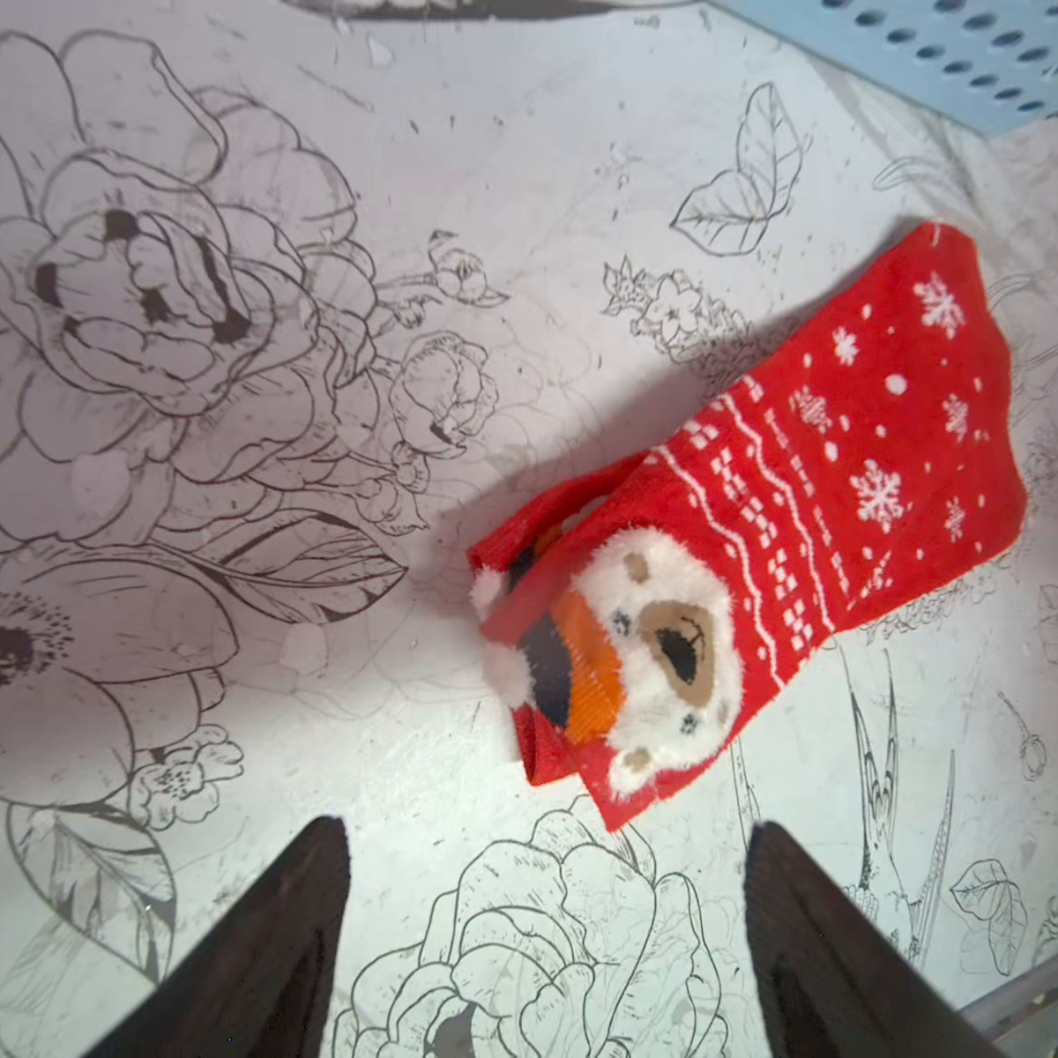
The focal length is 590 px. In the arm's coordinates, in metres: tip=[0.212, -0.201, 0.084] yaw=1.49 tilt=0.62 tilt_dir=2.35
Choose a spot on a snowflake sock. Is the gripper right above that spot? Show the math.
Snowflake sock: at (663, 585)
Spot straight below the gripper: (434, 712)
Error right in the image ≈ 0.050 m
Error up in the image ≈ 0.033 m
Image right, in the arm's axes = (cos(yaw), sin(yaw)) = (cos(1.49), sin(1.49)) = (0.081, 0.997)
Image up, in the arm's axes = (-sin(yaw), cos(yaw)) = (-0.997, 0.081)
Move = error right * image right + error up * image up = 0.050 * (0.081, 0.997) + 0.033 * (-0.997, 0.081) = (-0.029, 0.053) m
Goal = tip + move = (0.212, -0.201) + (-0.029, 0.053) = (0.183, -0.148) m
Distance to move = sqrt((-0.029)^2 + 0.053^2) = 0.060 m
Lined up (within 0.02 m)? 0.060 >= 0.02, so no
